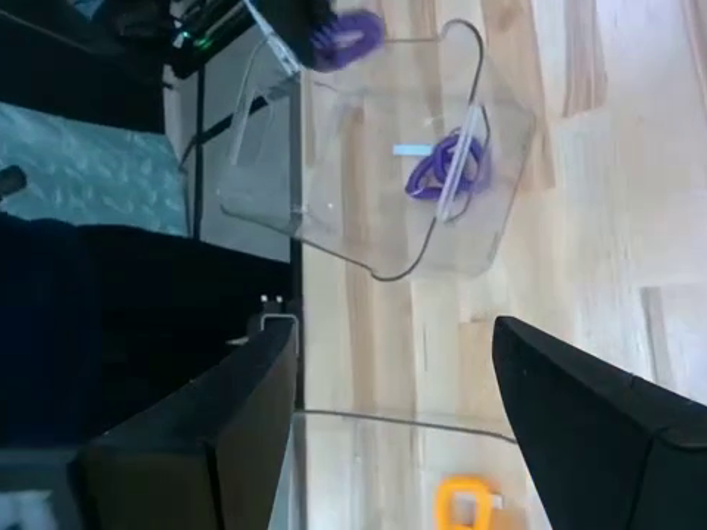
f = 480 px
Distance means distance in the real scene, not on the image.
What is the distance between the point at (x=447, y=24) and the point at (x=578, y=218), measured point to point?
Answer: ~21.9 cm
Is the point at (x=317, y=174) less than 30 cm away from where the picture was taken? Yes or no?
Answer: no
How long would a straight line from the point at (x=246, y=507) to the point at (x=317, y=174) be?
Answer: ~47.2 cm
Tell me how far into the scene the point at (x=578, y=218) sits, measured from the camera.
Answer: ~33.0 cm
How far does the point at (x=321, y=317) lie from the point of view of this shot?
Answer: ~49.4 cm
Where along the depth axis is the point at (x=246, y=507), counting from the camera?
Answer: ~7.2 cm
